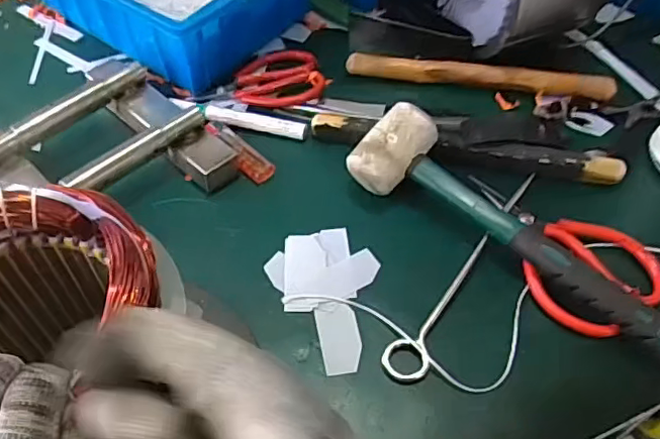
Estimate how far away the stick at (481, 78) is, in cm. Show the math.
Endpoints: (345, 63), (617, 91)
Real size: about 25.7 cm
Size in pixels = sqrt((617 - 345)^2 + (91 - 63)^2) = 273 px
Focal length: about 590 px
Depth = focal length * real size / size in pixels = 590 * 25.7 / 273 = 55.5 cm
